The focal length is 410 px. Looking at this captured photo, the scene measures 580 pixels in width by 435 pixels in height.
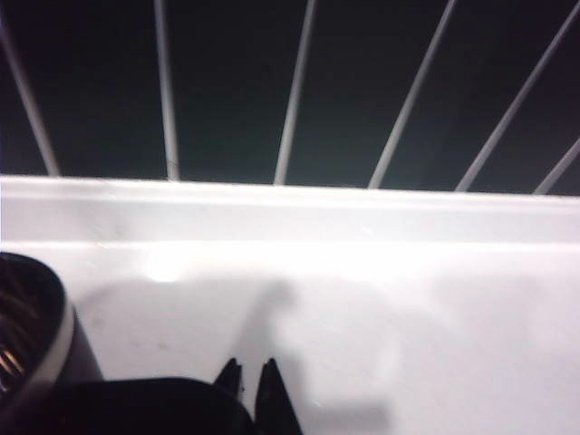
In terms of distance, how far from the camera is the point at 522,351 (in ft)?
1.071

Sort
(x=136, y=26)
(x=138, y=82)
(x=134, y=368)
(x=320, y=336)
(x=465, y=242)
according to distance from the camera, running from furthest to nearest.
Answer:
(x=465, y=242), (x=320, y=336), (x=134, y=368), (x=138, y=82), (x=136, y=26)

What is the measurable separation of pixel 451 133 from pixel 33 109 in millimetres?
273

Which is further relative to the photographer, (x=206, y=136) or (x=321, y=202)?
(x=321, y=202)

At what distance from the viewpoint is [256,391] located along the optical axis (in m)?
0.272

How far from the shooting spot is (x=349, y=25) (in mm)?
229

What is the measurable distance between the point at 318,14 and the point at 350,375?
231 millimetres

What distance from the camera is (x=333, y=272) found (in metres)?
0.346

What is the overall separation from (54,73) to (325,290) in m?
0.234

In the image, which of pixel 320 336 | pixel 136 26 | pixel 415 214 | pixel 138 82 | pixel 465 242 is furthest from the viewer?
pixel 465 242

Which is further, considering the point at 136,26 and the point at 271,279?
the point at 271,279

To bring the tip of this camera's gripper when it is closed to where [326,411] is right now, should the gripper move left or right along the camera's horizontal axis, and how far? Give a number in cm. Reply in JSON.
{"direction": "right", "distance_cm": 2.9}

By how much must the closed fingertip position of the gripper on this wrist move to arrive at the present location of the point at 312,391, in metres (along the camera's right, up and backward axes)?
(0.020, -0.081, -0.182)

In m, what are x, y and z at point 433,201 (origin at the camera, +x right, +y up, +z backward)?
(0.116, 0.012, -0.345)

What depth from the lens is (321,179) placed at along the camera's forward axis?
12.53 inches

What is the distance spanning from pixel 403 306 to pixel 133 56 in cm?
26.2

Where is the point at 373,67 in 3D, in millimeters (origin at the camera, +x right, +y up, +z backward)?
(48, 90, -251)

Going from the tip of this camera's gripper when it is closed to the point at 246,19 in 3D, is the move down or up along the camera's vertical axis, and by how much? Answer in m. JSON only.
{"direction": "up", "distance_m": 0.141}

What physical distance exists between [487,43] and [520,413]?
250 mm

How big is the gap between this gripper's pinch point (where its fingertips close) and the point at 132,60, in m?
0.198

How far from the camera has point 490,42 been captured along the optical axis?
0.248 m

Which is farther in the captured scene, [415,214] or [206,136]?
[415,214]

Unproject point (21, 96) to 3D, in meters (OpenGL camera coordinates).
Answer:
(-0.156, 0.068, -0.235)

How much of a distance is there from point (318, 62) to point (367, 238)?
0.551 ft

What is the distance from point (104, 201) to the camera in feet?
0.952

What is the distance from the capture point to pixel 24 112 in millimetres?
243

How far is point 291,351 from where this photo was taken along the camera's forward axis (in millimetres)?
294
